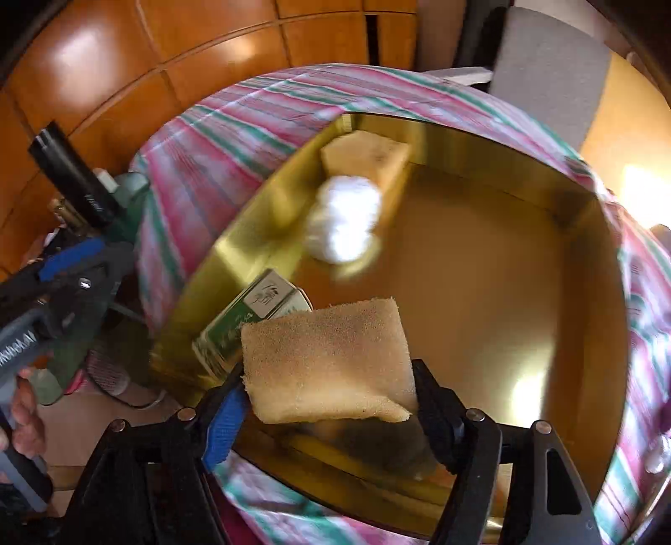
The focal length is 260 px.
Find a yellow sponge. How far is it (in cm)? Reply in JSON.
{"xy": [334, 362], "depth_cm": 9.8}
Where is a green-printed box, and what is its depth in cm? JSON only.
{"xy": [271, 296], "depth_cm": 14.2}
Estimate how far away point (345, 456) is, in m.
0.126
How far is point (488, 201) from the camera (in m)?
0.197
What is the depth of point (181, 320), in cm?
13.1
